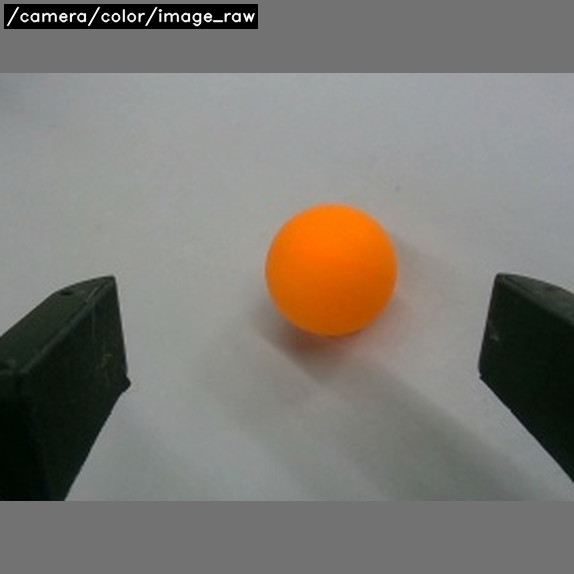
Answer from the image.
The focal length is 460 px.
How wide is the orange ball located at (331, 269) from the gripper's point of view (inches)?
My estimate is 1.5 inches.
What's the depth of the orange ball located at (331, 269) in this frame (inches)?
It's 5.0 inches away.
